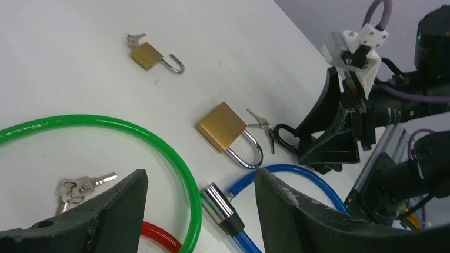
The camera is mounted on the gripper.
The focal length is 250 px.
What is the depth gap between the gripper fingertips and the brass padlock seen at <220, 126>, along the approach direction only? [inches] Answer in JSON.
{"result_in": 5.9}

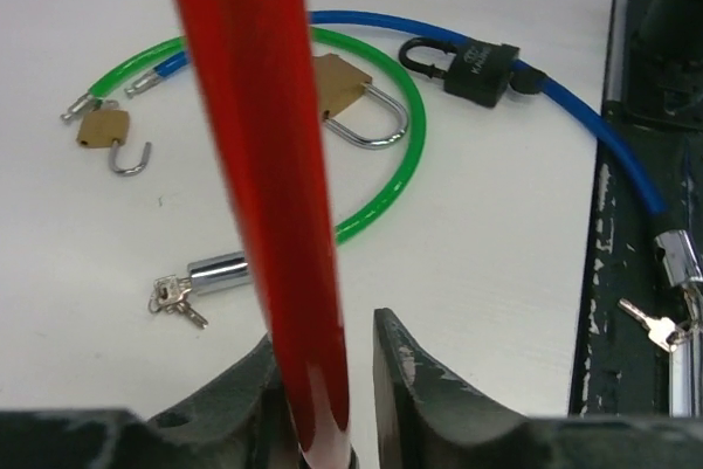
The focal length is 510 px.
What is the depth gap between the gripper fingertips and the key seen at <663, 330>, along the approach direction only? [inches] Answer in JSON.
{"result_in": 3.2}

